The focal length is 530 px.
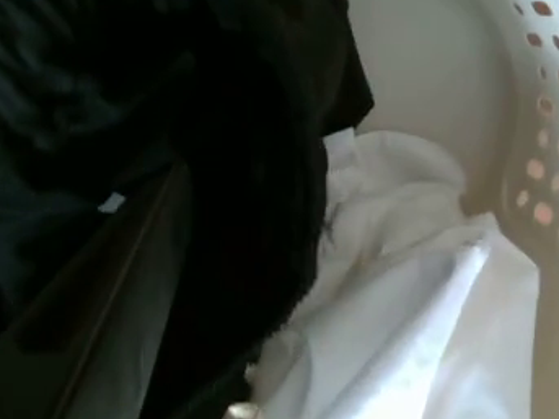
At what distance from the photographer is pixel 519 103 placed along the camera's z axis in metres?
0.49

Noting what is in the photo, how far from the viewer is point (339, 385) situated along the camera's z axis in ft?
0.86

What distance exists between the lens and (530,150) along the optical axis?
0.48m

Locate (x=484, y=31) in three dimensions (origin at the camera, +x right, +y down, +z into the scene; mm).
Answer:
(194, -167, 479)

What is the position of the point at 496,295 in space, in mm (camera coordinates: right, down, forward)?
(137, 55, 319)

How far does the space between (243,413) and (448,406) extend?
0.369 ft

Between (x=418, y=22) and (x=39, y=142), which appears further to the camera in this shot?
(x=418, y=22)

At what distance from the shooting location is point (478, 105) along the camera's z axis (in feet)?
1.67

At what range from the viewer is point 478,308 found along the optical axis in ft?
1.01

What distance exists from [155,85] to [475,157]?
42.3cm

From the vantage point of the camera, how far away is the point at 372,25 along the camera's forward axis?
0.48 m

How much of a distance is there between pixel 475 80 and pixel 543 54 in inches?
2.89

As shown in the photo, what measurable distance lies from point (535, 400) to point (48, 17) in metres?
0.38

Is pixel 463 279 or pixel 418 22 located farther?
pixel 418 22

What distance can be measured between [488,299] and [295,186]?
0.20 meters

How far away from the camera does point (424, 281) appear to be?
283 millimetres

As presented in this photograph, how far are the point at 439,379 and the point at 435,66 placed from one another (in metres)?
0.33

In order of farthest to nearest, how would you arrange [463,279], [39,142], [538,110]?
1. [538,110]
2. [463,279]
3. [39,142]

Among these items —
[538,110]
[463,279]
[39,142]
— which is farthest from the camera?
[538,110]

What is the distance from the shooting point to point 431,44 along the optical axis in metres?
0.49

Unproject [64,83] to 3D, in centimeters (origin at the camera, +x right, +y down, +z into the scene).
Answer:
(-6.2, -3.7, 16.6)

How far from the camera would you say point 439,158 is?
0.51 metres
